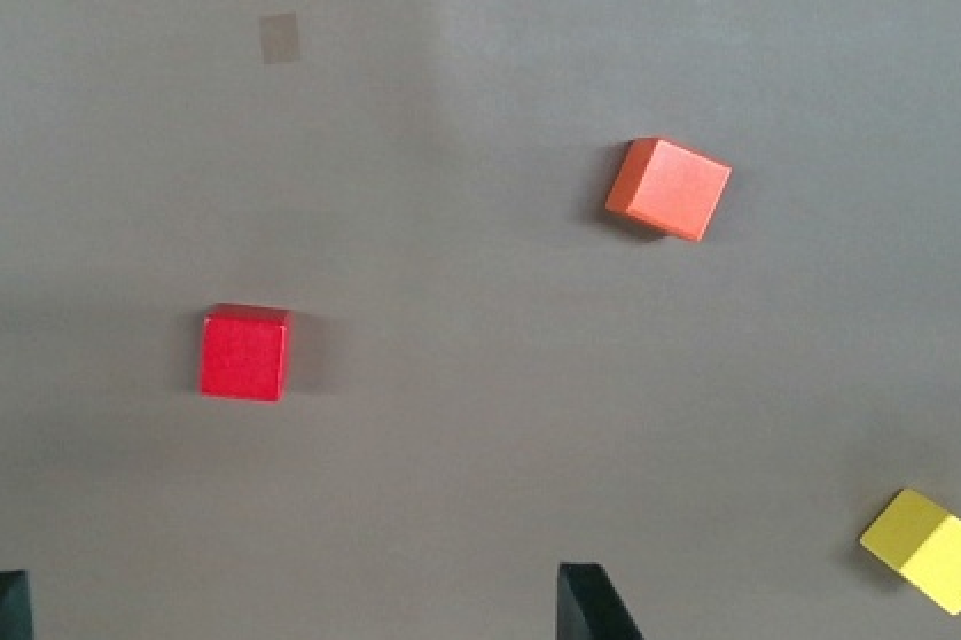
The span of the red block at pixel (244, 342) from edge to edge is five centimetres.
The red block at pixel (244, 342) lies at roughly fifty-four centimetres from the camera.
